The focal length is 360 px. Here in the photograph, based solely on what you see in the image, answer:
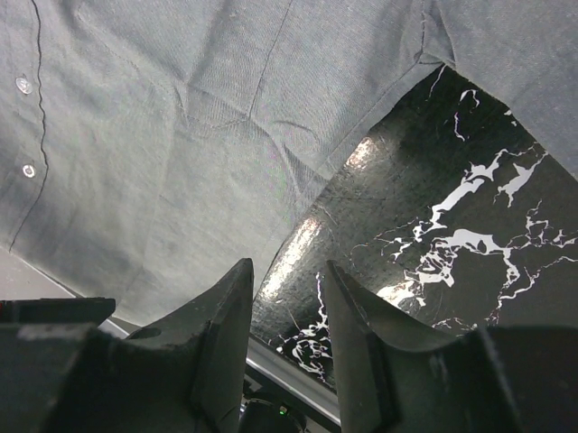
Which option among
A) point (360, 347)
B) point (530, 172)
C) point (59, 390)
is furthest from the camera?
point (530, 172)

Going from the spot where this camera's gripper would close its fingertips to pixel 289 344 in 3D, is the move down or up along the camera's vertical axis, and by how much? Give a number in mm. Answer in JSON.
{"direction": "down", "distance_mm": 91}

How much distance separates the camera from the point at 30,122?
279 millimetres

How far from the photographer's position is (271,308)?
0.30 meters

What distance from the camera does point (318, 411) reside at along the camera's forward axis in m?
0.35

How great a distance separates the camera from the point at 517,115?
0.475ft

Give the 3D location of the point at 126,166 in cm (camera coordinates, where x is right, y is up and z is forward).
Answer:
(-12.4, 4.0, 26.2)

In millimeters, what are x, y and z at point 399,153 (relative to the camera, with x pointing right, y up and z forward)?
(54, 33, 177)

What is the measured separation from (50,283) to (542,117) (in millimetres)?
542

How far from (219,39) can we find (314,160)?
0.254ft

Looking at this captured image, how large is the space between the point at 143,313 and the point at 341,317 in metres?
0.33

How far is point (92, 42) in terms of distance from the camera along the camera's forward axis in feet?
0.68

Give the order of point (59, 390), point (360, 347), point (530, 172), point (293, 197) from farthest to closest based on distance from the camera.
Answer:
point (293, 197) > point (530, 172) > point (360, 347) > point (59, 390)

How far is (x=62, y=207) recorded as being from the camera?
330mm

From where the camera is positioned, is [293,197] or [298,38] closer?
[298,38]

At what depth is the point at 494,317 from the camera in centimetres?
20.9

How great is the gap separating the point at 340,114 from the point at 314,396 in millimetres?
284

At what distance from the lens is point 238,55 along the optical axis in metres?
0.18

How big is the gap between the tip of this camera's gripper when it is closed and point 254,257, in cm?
11.6

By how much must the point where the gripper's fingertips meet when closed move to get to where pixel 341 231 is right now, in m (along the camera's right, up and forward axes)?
(0.032, 0.013, 0.071)

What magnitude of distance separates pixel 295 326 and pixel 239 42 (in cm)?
21.7

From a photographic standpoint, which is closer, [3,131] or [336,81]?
[336,81]

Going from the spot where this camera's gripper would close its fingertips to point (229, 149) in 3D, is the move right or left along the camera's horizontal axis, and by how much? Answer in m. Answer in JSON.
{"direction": "left", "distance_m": 0.036}

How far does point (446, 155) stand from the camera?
16.8 cm

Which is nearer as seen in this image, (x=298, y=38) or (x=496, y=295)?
(x=298, y=38)

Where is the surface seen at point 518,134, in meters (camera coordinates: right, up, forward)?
(0.098, 0.037, 0.151)

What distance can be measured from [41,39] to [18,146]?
0.12m
